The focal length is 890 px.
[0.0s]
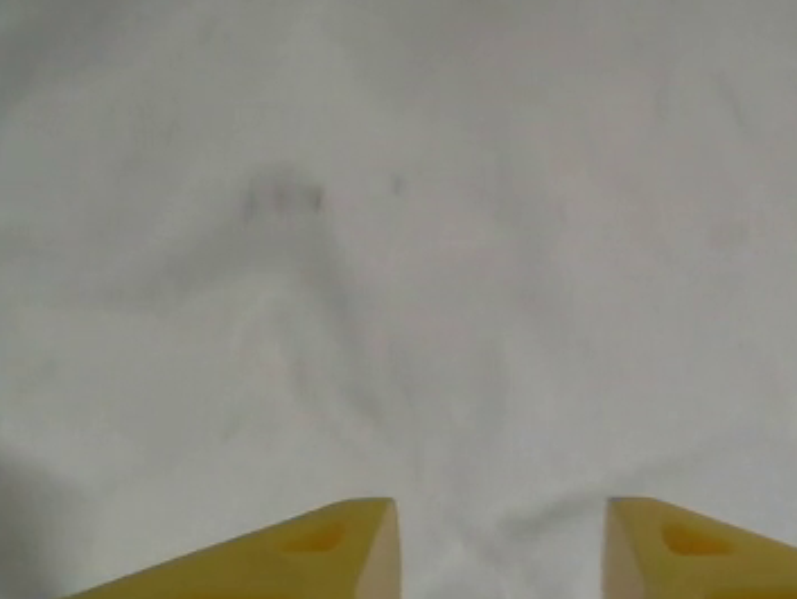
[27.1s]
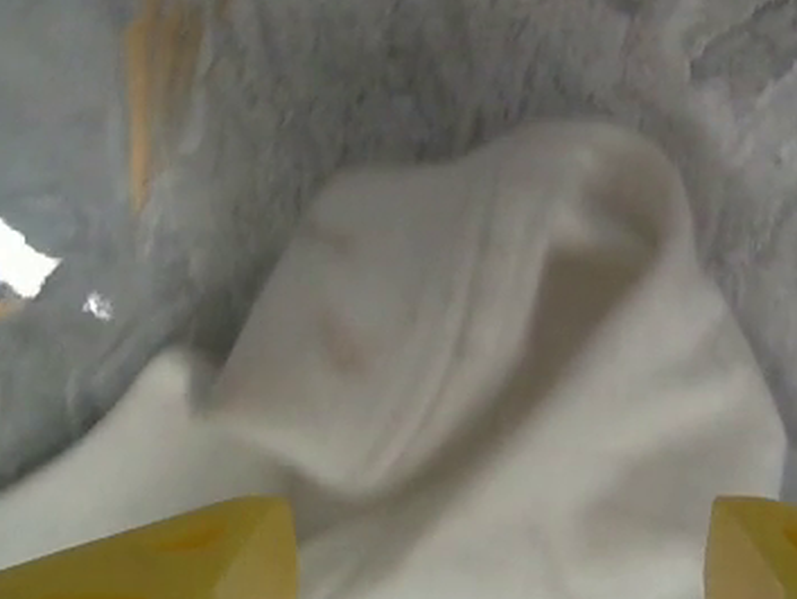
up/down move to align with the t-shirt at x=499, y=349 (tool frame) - up 7 mm
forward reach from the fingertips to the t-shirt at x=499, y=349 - 26 mm
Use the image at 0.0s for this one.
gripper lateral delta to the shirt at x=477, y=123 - left 4 mm
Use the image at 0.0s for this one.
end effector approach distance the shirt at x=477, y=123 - 96 mm
